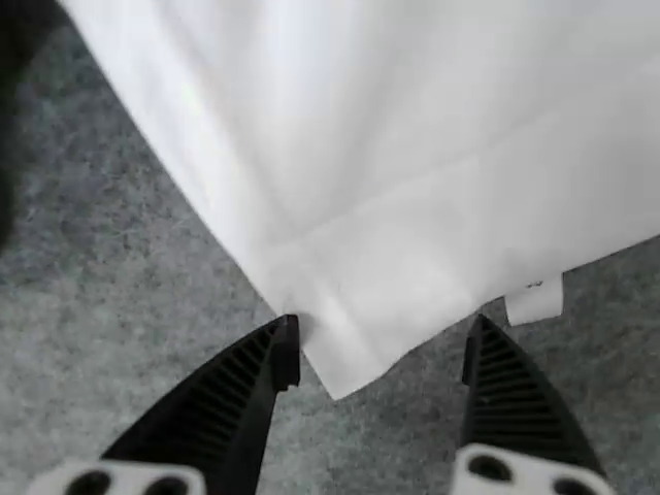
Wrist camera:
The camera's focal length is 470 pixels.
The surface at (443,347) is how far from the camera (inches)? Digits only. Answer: 5.5
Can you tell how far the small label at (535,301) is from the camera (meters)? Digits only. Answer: 0.131
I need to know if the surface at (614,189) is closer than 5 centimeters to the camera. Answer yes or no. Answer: no
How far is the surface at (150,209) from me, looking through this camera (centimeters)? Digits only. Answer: 12.1
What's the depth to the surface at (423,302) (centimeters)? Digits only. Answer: 13.2
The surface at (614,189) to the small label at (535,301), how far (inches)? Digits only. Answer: 1.4
